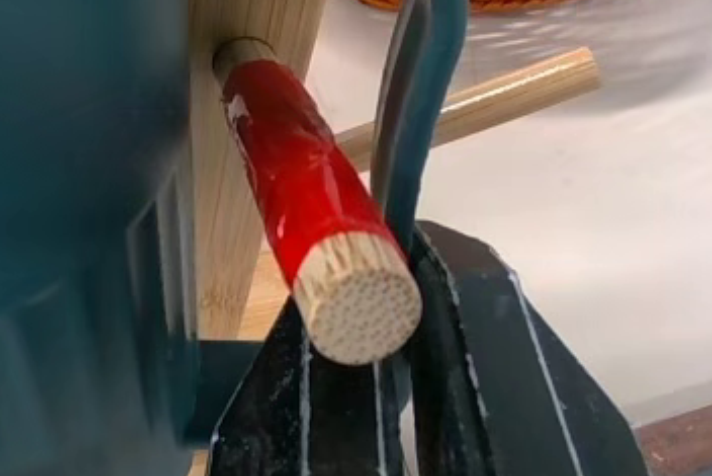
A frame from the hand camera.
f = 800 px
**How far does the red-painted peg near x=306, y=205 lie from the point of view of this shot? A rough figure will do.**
7 centimetres

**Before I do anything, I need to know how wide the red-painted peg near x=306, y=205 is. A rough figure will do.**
1 centimetre

